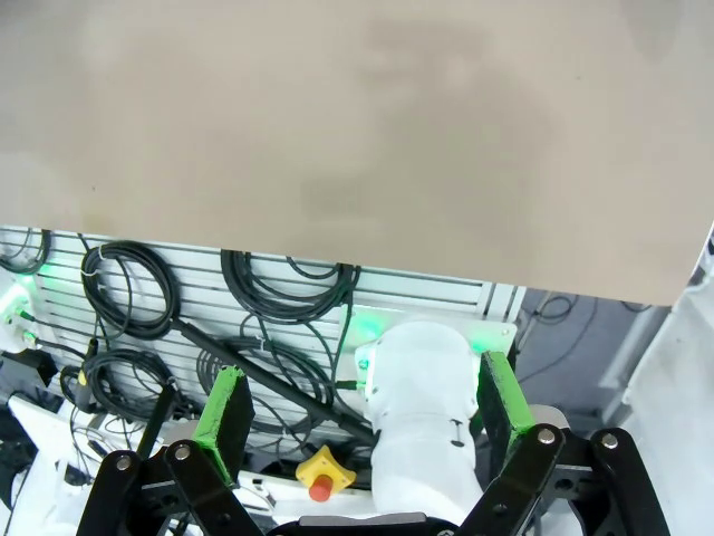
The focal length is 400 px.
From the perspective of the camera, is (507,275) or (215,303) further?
(215,303)

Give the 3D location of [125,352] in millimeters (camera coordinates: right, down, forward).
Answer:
(-408, 126, 620)

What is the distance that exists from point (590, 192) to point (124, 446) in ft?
3.236

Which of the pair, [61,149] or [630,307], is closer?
[61,149]

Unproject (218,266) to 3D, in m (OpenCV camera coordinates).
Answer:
(-0.193, -0.019, 0.534)

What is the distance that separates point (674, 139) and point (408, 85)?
226 millimetres

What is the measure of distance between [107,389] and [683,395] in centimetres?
176.2

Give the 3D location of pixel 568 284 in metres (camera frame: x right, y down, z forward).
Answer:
(0.187, 0.004, 0.328)

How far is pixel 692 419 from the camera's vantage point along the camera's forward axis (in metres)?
1.025

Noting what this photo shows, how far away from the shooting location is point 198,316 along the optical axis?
0.586 m

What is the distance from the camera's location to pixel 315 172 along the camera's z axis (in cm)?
30.2

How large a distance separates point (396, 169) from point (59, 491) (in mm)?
1214

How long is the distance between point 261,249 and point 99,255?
0.357 meters

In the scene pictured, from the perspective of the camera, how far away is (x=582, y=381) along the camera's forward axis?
5.115 feet

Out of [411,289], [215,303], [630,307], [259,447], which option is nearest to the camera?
[411,289]

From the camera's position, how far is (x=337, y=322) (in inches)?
21.91

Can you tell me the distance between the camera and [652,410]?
4.140 feet

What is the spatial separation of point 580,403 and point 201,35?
6.412 feet

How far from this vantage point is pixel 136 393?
70.8 cm

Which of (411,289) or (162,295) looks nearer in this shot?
(411,289)

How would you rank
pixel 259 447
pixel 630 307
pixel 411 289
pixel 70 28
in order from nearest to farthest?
pixel 70 28
pixel 411 289
pixel 259 447
pixel 630 307

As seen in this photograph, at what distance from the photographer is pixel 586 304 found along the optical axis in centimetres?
135.3

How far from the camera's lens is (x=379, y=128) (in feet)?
0.916
